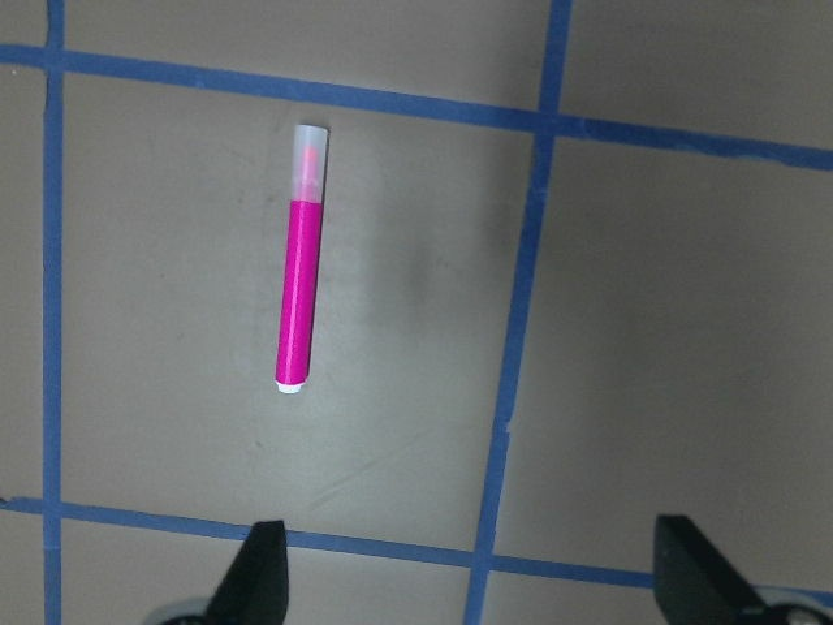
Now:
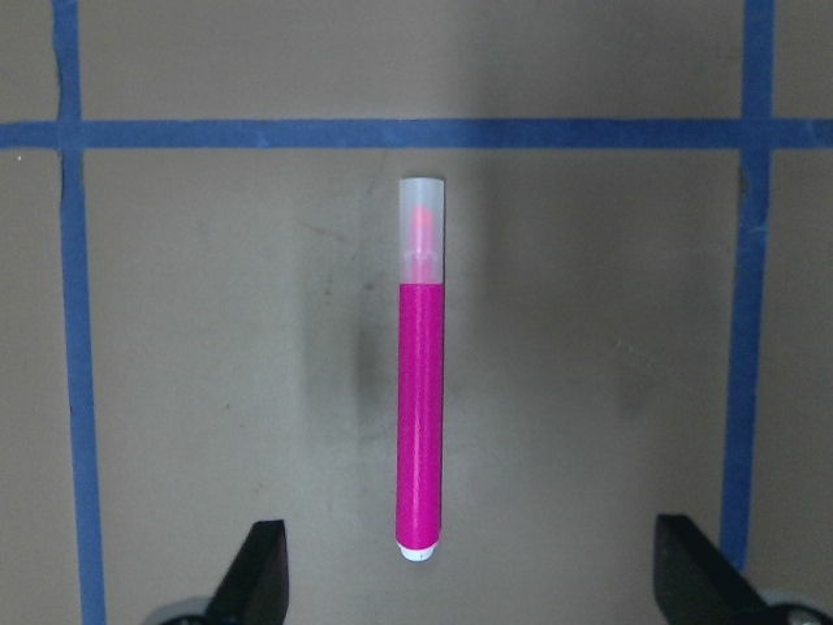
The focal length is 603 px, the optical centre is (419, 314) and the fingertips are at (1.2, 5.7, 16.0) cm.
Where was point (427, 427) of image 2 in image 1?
[302, 299]
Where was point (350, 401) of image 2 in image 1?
[251, 281]
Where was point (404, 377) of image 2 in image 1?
[289, 264]
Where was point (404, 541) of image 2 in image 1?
[280, 378]
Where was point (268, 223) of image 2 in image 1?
[200, 145]
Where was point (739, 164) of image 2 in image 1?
[533, 144]
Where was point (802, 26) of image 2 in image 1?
[585, 52]
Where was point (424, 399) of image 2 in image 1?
[302, 280]
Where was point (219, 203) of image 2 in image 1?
[164, 125]
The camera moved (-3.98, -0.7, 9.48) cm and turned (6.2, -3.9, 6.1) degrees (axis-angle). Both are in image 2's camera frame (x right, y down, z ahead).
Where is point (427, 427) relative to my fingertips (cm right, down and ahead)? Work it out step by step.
In image 1: (302, 299)
Lens distortion: small
Without the rotation = (302, 299) rotated by (-6.2, 3.9, -6.1) degrees = (346, 374)
Parallax in x = 346 - 427 = -81 px
Pixels from centre = 346 - 419 = -73 px
Depth = (focal length * move right - pixels from centre * move ahead) / parallax = (603 * (-3.98) - (-73) * 9.48) / (-81) = (-2399.94 - (-692.04)) / (-81) = -1707.9 / (-81) = 21.1 cm
Right of the camera = (x - centre x) * depth / focal length = (427 - 419) * 21.1 / 603 = 0.3 cm
Down from the camera = (y - centre y) * depth / focal length = (427 - 314) * 21.1 / 603 = 4.0 cm
From the fingertips = (right, down, depth) - fingertips = (0.3, 4.0, 21.1) - (1.2, 5.7, 16.0) = (-0.9, -1.7, 5.1) cm
Between the fingers? no
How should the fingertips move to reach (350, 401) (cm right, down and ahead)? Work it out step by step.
In image 1: (251, 281)
Lens distortion: small
Without the rotation = (251, 281) rotated by (-6.2, 3.9, -6.1) degrees = (295, 362)
Parallax in x = 295 - 350 = -55 px
Pixels from centre = 295 - 419 = -124 px
Depth = (focal length * move right - pixels from centre * move ahead) / parallax = (603 * (-3.98) - (-124) * 9.48) / (-55) = (-2399.94 - (-1175.52)) / (-55) = -1224.42 / (-55) = 22.3 cm
Right of the camera = (x - centre x) * depth / focal length = (350 - 419) * 22.3 / 603 = -2.6 cm
Down from the camera = (y - centre y) * depth / focal length = (401 - 314) * 22.3 / 603 = 3.2 cm
From the fingertips = (right, down, depth) - fingertips = (-2.6, 3.2, 22.3) - (1.2, 5.7, 16.0) = (-3.8, -2.5, 6.3) cm
Between the fingers? no
